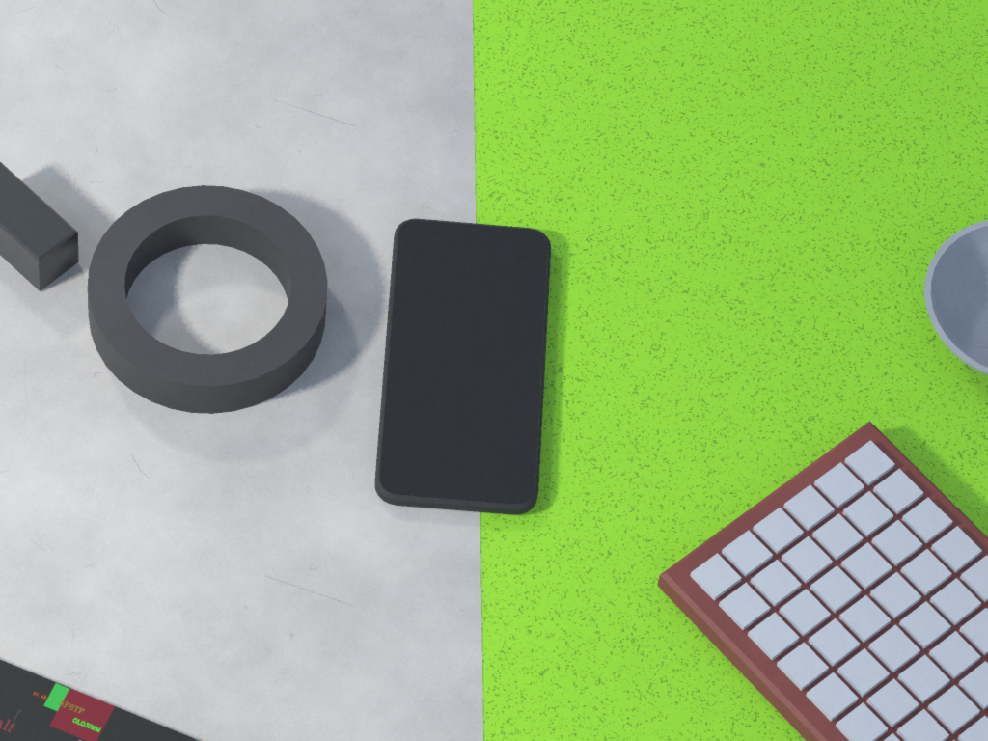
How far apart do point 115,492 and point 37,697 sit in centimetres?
11.2

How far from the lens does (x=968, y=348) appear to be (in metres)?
1.78

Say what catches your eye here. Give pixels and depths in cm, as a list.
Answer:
- phone [464,368]: 175.6 cm

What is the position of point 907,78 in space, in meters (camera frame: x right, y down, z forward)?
(0.202, -0.143, 1.873)

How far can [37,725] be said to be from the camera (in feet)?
5.39

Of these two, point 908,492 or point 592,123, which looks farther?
point 592,123

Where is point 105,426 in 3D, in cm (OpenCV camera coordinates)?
(-17.6, 2.6, 173.5)

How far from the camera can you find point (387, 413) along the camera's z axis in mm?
1740

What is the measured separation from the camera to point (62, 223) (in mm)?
1758

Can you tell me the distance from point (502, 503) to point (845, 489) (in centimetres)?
15.5

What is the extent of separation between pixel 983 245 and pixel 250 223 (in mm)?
346

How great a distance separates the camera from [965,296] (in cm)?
180.1

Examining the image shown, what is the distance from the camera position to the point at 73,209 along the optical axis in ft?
5.89

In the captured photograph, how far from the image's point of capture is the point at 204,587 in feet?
5.56

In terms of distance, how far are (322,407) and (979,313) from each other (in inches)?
12.35

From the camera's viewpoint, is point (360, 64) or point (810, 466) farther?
point (360, 64)

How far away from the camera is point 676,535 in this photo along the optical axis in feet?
5.67

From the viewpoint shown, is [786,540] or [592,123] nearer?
[786,540]
